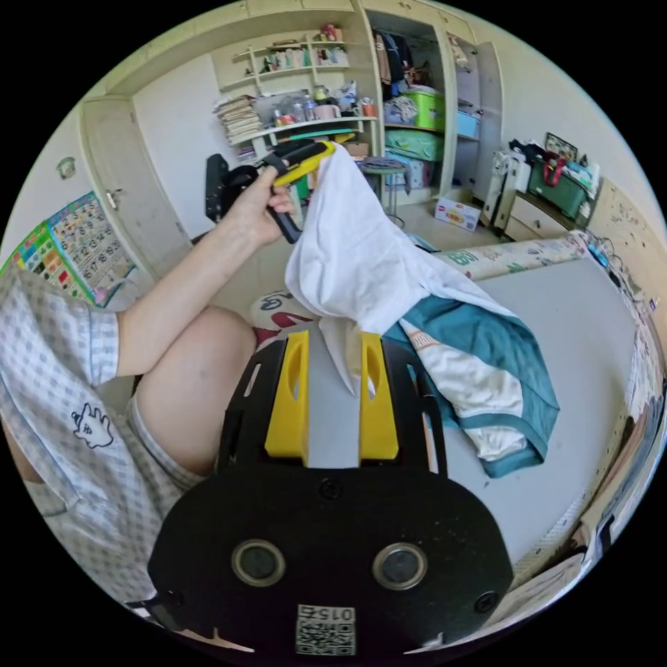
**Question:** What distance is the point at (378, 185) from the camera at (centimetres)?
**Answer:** Depth: 171 cm.

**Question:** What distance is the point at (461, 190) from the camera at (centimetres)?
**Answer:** Depth: 192 cm.

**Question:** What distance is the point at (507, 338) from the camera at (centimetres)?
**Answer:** Depth: 32 cm.

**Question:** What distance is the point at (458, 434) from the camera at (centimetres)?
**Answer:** Depth: 25 cm.

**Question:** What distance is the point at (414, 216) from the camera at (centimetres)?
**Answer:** Depth: 189 cm.

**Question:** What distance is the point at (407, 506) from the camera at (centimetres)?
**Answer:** Depth: 4 cm.

